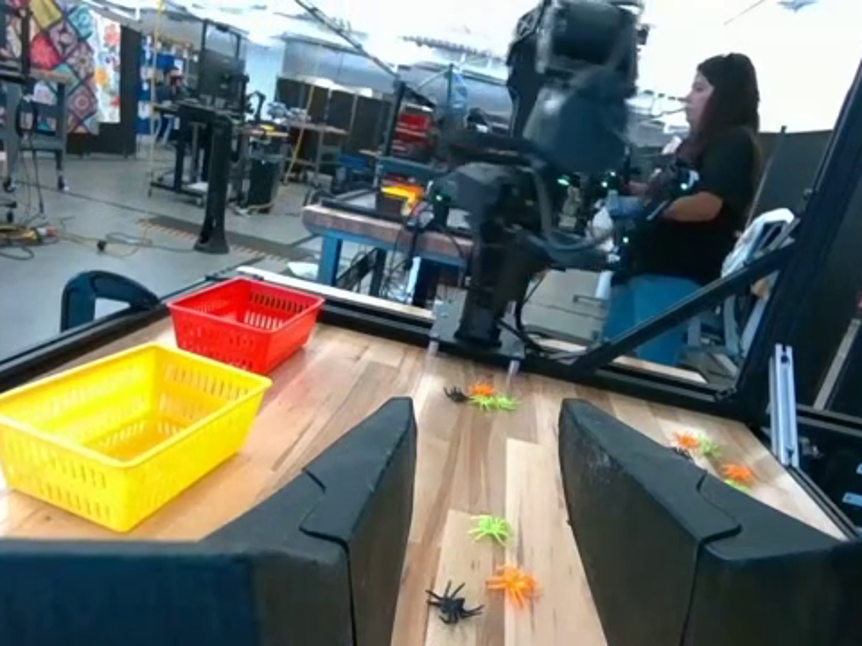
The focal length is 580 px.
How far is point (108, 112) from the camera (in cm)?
484.0
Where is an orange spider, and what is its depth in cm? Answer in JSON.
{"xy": [514, 582], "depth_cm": 37.5}
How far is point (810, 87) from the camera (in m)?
3.755
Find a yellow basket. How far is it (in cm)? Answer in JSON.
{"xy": [110, 433], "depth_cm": 42.7}
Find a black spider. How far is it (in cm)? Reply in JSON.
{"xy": [446, 602], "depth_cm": 34.6}
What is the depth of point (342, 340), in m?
0.742
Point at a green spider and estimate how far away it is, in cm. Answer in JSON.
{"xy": [494, 528], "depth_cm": 42.5}
